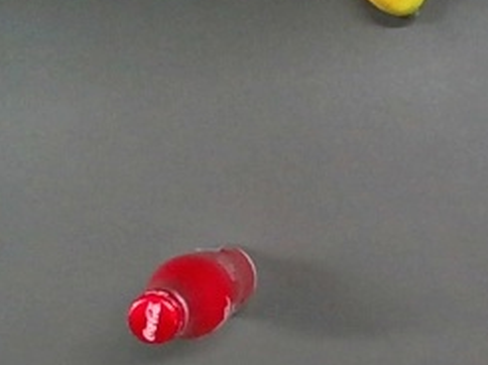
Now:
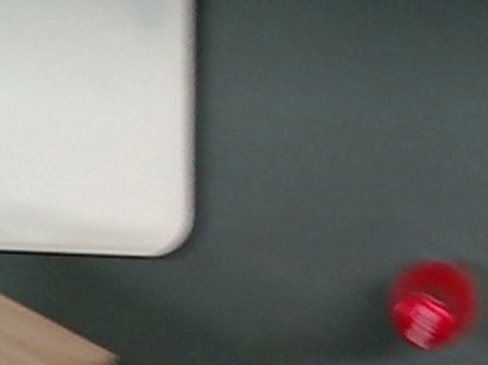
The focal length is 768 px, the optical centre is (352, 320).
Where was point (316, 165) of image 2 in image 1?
[73, 176]
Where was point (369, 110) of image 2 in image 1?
[116, 112]
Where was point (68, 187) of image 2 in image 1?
out of view
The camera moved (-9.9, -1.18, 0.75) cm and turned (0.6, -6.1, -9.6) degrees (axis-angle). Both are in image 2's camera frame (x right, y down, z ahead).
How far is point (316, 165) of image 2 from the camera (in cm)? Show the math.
Match in image 1: (73, 176)
Lens distortion: small
Without the rotation = (73, 176) rotated by (-0.6, 6.1, 9.6) degrees = (189, 152)
Parallax in x = 189 - 316 = -127 px
Pixels from centre = 189 - 352 = -163 px
Depth = (focal length · move right - pixels from centre · move ahead) / parallax = (768 · (-9.9) - (-163) · 0.75) / (-127) = (-7603.2 - (-122.25)) / (-127) = -7480.95 / (-127) = 58.9 cm
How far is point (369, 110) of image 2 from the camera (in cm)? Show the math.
Match in image 1: (116, 112)
Lens distortion: small
Without the rotation = (116, 112) rotated by (-0.6, 6.1, 9.6) degrees = (239, 97)
Parallax in x = 239 - 369 = -130 px
Pixels from centre = 239 - 352 = -113 px
Depth = (focal length · move right - pixels from centre · move ahead) / parallax = (768 · (-9.9) - (-113) · 0.75) / (-130) = (-7603.2 - (-84.75)) / (-130) = -7518.45 / (-130) = 57.8 cm
